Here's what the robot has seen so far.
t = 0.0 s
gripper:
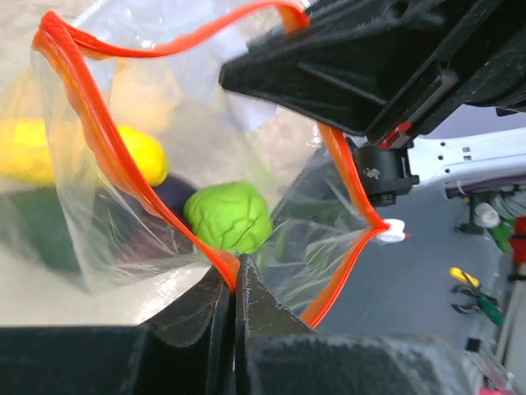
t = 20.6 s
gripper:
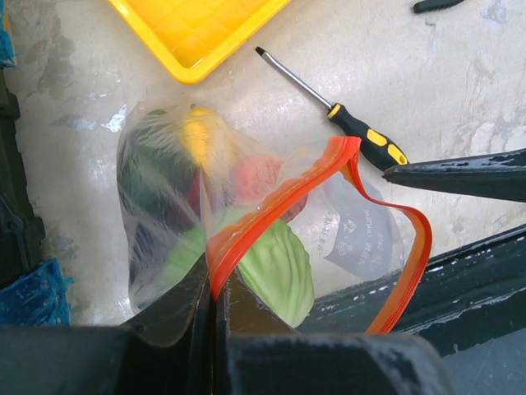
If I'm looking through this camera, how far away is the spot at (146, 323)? That's 7.3 cm.
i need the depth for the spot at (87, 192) That's 34.4 cm.
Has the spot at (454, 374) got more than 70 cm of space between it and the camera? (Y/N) N
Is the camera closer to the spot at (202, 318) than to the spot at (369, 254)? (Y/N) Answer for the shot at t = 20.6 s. Y
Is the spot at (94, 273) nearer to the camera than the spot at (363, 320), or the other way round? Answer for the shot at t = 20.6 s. The spot at (94, 273) is the nearer one.
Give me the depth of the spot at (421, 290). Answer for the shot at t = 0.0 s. Maybe 67.7 cm.
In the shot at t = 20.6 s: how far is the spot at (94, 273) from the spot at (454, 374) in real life Roughly 44.2 cm.
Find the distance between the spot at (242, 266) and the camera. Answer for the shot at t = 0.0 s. 12.0 cm or so.
